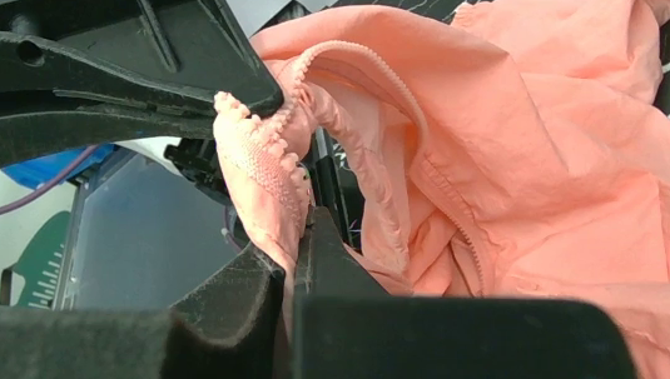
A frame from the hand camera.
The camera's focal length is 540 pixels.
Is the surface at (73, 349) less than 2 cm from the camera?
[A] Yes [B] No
B

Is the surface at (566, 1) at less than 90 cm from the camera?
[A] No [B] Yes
B

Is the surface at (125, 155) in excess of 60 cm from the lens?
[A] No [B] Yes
B

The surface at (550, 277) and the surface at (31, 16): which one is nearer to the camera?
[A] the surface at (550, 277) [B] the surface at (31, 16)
B

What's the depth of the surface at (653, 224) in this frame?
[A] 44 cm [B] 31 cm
B

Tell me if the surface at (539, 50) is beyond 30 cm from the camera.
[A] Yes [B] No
A

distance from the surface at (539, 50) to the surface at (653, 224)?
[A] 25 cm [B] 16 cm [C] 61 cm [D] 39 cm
B

